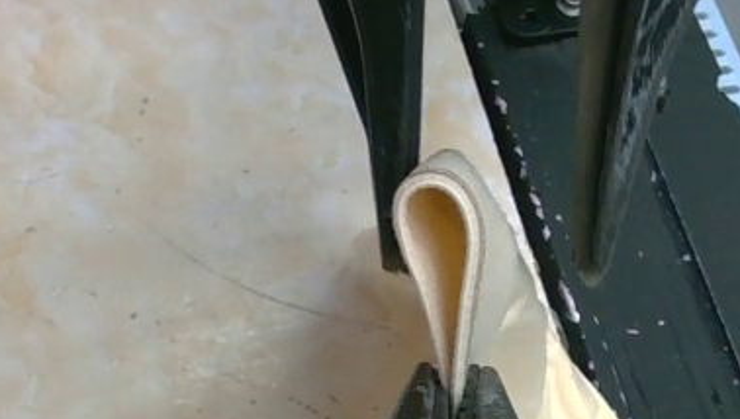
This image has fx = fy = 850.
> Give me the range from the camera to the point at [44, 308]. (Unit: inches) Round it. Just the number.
12
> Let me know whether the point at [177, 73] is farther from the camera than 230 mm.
yes
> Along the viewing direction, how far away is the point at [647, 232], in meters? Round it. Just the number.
0.35
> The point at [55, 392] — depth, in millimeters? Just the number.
299
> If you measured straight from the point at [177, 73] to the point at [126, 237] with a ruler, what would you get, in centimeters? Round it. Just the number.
8
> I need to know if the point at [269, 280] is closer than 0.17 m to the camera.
no
